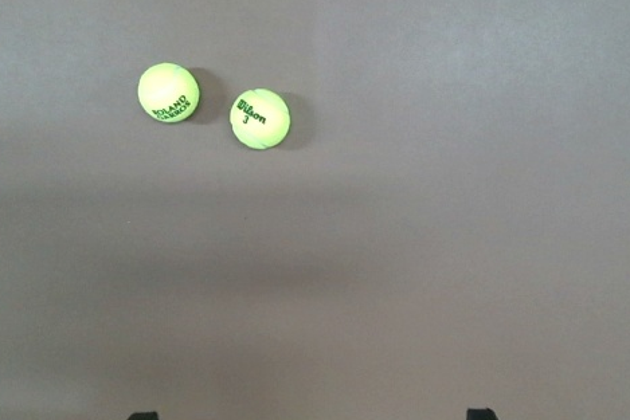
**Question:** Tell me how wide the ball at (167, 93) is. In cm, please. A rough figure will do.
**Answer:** Around 7 cm across.

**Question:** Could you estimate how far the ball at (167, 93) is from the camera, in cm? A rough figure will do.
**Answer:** That's 59 cm.

